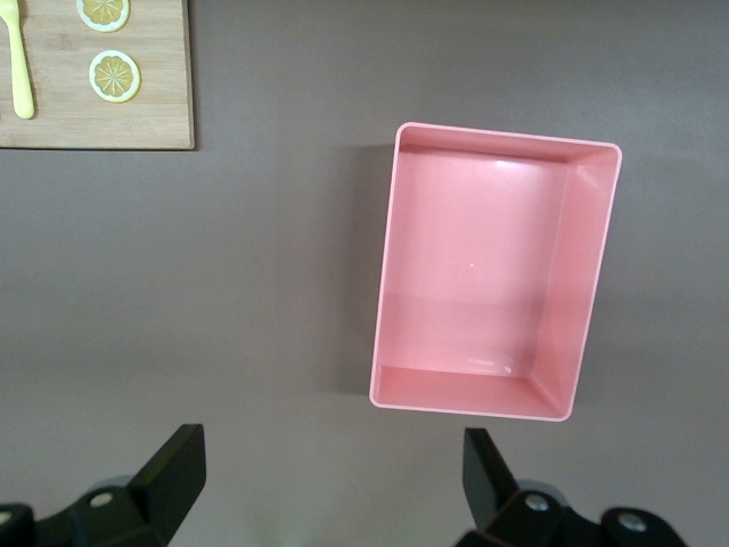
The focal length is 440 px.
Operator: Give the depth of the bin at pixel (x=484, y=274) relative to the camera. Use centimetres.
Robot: 58.5 cm
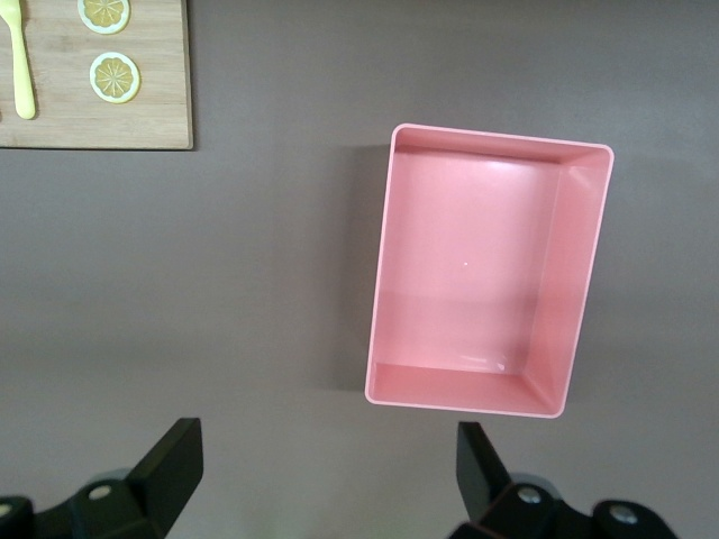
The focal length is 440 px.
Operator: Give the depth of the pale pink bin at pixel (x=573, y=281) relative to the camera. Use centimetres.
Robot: 51.3 cm
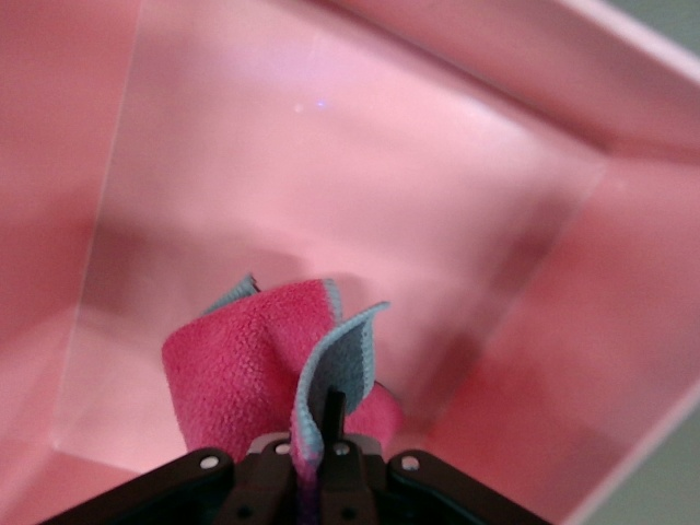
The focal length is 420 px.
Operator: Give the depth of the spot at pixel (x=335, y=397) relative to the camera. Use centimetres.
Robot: 15.2 cm
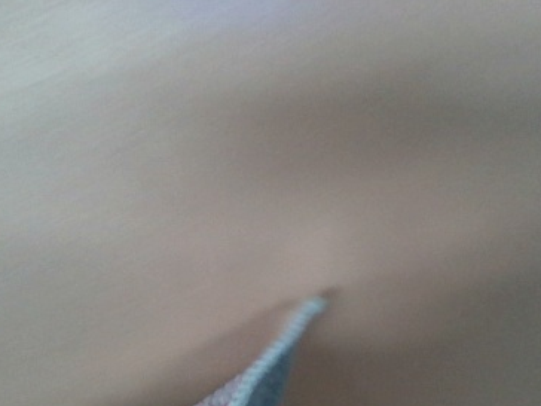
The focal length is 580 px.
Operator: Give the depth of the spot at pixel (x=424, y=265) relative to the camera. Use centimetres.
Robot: 15.4 cm
